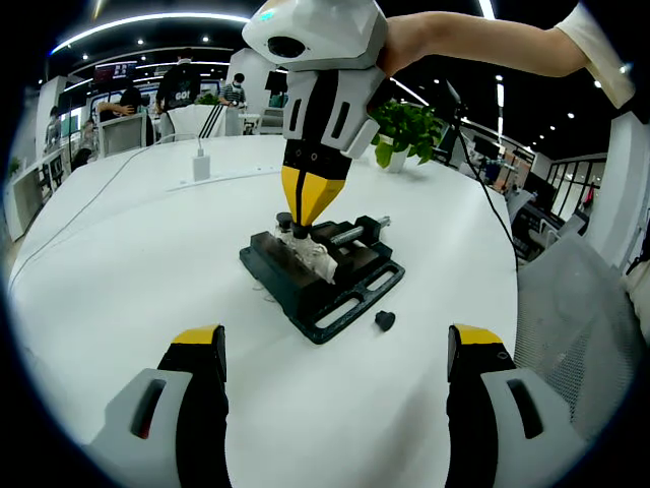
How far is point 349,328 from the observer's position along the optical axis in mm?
178

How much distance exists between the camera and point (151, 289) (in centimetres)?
15.2

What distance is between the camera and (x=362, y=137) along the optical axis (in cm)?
12.7

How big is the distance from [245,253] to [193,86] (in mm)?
2380

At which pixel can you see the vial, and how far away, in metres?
(317,257), 0.181 metres

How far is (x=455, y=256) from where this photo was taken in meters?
0.33

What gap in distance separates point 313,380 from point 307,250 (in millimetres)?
107

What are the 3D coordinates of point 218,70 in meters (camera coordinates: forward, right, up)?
(3.500, -2.761, 4.042)

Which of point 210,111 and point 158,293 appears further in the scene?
point 210,111

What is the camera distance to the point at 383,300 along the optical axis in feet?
0.71

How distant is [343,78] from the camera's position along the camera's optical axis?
4.60 inches

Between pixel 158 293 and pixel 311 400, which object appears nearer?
pixel 311 400

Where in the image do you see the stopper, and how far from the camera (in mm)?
(385,320), 179 mm

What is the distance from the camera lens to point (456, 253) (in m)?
0.34

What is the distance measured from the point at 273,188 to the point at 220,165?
0.677ft

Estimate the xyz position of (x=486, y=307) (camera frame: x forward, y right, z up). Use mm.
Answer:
(227, 211, -96)

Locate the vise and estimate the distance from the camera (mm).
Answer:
(335, 290), 192 mm

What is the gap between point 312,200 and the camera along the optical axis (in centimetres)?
15.5

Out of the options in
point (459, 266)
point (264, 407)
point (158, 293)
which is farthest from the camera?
point (459, 266)

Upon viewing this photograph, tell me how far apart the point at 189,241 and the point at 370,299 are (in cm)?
22.5
